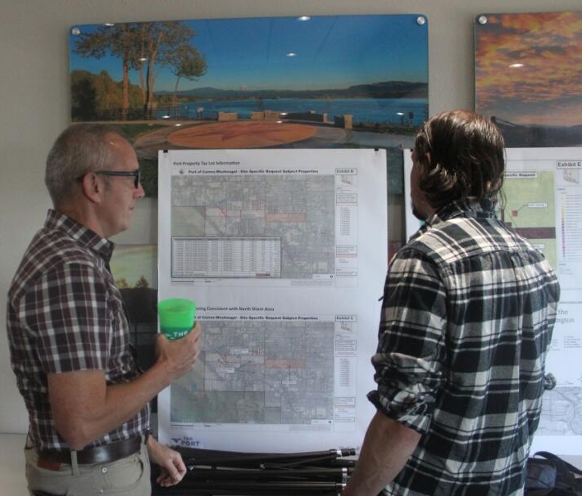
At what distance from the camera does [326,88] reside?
1791mm

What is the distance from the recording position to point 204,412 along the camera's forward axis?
178 cm

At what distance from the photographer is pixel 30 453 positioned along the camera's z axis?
1.18m

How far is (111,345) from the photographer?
1.13 meters

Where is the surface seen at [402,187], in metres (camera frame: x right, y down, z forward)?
(0.40, -0.22, 1.79)

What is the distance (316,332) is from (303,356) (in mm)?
95

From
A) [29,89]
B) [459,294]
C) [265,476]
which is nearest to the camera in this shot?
[459,294]

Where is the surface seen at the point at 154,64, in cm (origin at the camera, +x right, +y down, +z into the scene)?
(-50, -67, 184)

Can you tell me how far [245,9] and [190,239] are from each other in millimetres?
859

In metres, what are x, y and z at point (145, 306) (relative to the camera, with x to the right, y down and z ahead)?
(-0.53, 0.22, 1.85)

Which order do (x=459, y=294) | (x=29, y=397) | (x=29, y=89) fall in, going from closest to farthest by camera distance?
(x=459, y=294) < (x=29, y=397) < (x=29, y=89)

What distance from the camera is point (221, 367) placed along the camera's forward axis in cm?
179

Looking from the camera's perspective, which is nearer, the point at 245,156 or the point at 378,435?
the point at 378,435

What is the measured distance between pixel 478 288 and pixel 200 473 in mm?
1149

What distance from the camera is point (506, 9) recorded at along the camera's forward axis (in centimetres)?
177

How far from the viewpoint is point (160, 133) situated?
6.02 feet

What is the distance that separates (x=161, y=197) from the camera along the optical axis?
182cm

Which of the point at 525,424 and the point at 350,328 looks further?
the point at 350,328

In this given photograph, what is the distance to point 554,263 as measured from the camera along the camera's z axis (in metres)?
1.75

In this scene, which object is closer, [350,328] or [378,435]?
[378,435]

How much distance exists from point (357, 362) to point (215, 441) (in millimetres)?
577

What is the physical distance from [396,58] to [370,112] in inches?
8.2

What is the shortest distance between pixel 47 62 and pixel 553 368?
2.15 meters
